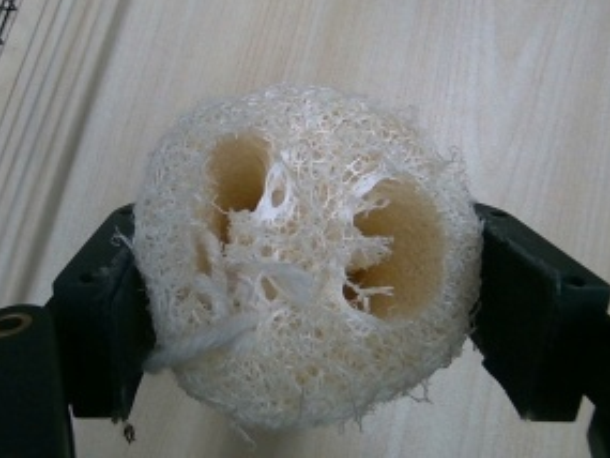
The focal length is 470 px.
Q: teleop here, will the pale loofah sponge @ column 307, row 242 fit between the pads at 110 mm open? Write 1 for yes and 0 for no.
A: 1
